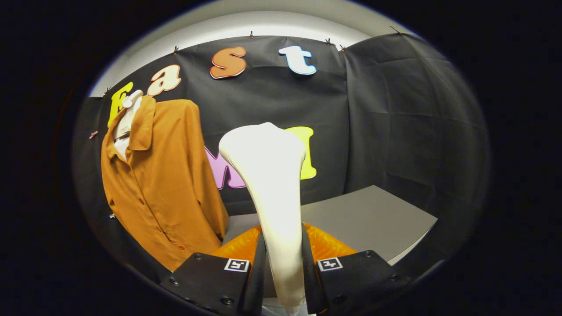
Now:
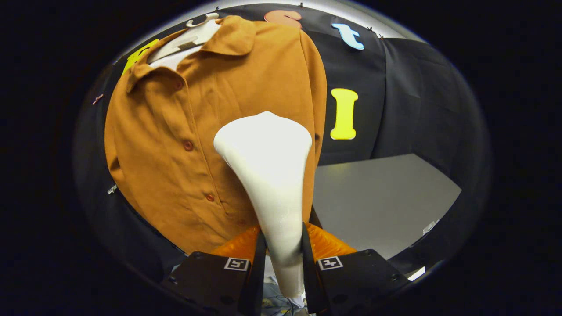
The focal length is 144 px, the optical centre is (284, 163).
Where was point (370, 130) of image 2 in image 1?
[335, 164]
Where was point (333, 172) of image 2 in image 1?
[250, 220]
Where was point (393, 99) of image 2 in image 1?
[358, 124]
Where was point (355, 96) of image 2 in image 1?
[310, 132]
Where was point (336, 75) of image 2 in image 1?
[287, 112]
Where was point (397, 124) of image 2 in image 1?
[366, 150]
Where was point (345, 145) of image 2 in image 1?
[311, 184]
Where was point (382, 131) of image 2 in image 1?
[351, 160]
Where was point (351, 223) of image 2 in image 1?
hidden
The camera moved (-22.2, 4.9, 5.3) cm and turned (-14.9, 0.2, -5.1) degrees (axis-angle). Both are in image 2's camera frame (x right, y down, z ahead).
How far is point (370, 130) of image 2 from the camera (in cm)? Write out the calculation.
In image 1: (335, 164)
Lens distortion: too large to triangulate
Estimated depth ≈ 78.4 cm
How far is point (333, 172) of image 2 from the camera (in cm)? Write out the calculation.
In image 1: (250, 220)
Lens distortion: too large to triangulate
Estimated depth ≈ 33.4 cm
